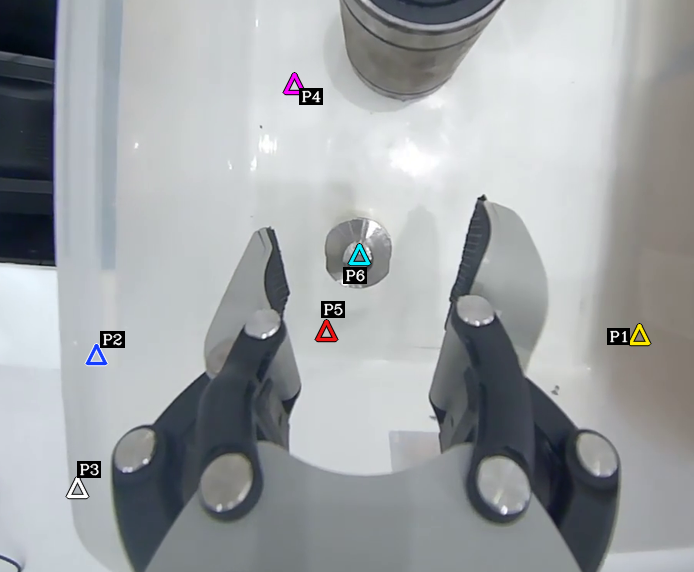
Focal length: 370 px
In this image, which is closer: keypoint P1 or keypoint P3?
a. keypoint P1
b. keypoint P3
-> b.
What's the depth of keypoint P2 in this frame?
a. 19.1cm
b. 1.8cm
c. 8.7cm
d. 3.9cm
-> c.
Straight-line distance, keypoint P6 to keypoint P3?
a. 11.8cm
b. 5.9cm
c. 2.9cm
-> a.
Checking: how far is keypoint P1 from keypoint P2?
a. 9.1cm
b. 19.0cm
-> b.
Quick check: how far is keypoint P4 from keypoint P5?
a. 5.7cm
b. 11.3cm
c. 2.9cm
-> b.
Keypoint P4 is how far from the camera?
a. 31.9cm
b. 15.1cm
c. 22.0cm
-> b.
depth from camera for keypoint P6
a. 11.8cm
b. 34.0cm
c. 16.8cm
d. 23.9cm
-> c.
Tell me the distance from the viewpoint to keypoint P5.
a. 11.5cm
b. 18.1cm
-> b.
